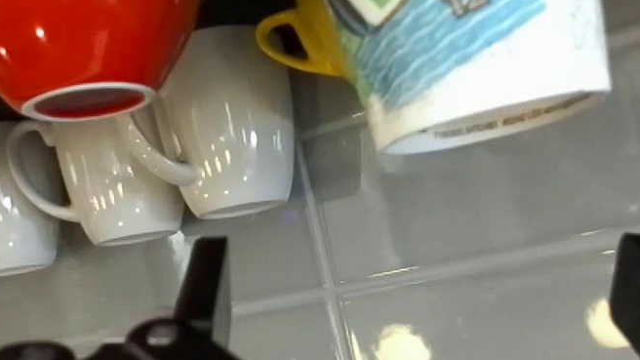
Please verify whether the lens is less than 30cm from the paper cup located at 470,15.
yes
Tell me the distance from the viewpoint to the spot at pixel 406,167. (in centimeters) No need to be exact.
approximately 44cm
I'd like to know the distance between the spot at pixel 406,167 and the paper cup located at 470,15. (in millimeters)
approximately 292mm
